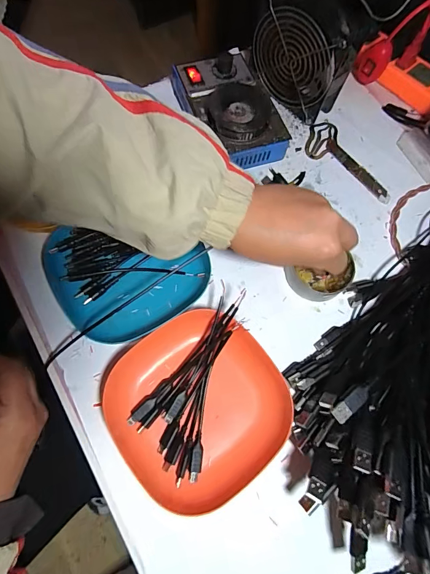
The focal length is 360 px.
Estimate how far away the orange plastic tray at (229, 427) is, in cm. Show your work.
Opposite edges: (144, 336), (249, 485)
Real size ≈ 15.6 cm
Apparent size = √((249 - 144)² + (485 - 336)²) = 182 px
Distance = focal length · real size / apparent size = 360 · 15.6 / 182 = 30.9 cm
